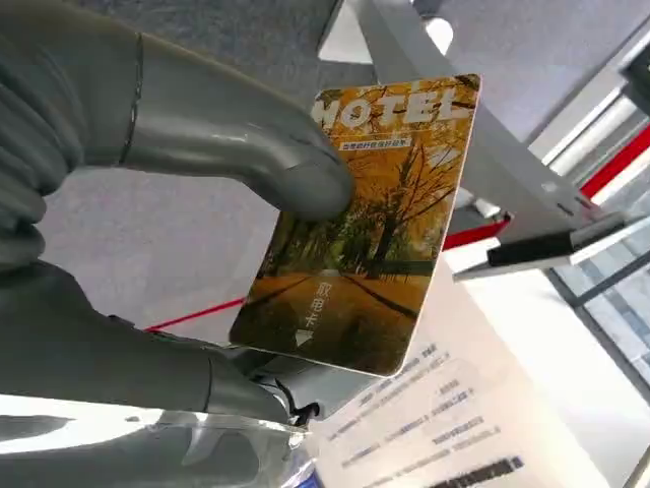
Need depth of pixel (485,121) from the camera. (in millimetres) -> 1252 mm
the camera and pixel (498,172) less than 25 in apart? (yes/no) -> no
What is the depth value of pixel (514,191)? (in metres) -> 1.084 m
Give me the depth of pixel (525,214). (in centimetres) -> 107.1 cm
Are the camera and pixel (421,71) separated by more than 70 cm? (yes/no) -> yes
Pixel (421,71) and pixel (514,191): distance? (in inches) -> 17.2 in
